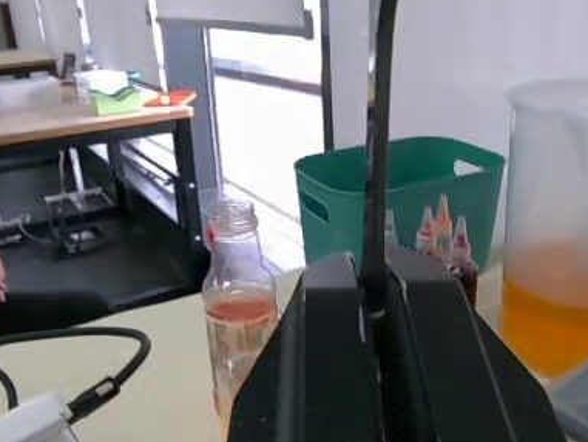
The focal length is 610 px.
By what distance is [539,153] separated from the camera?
520 millimetres

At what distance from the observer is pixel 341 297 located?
75mm

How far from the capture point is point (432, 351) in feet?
0.219

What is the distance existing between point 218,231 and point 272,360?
41.5 centimetres

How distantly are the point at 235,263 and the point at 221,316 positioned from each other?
0.145ft

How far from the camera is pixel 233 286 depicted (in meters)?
0.485

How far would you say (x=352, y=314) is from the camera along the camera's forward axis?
0.072 m

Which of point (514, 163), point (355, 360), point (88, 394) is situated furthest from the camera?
point (514, 163)

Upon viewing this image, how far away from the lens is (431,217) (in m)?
0.620

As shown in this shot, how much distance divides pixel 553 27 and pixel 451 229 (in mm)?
431

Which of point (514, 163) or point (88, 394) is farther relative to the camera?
point (514, 163)

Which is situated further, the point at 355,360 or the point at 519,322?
the point at 519,322

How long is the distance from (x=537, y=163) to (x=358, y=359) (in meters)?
0.507

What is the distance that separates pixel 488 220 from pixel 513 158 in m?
0.175

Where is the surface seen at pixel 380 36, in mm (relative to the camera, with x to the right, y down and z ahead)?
(11, -25, 81)

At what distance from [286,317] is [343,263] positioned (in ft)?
0.039

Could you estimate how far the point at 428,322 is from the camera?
0.071 m

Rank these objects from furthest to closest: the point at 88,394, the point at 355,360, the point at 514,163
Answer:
the point at 514,163 > the point at 88,394 > the point at 355,360

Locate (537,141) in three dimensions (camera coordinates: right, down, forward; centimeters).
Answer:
(21.1, -6.9, 52.0)

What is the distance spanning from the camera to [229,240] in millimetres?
479

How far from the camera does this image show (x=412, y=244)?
2.167 ft

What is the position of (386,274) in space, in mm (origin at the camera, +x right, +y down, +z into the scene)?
(12, 7, 81)
